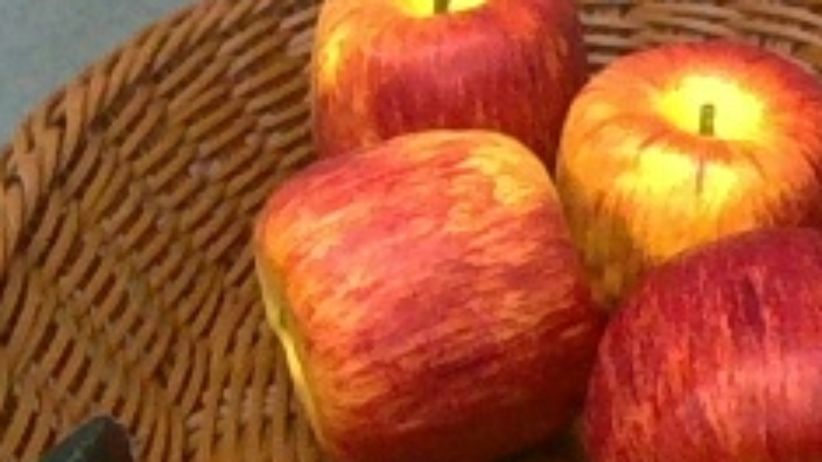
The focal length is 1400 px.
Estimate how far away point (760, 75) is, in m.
0.31
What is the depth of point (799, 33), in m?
0.38
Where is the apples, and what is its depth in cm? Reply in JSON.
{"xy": [435, 295], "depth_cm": 25.7}
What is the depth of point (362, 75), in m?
0.32
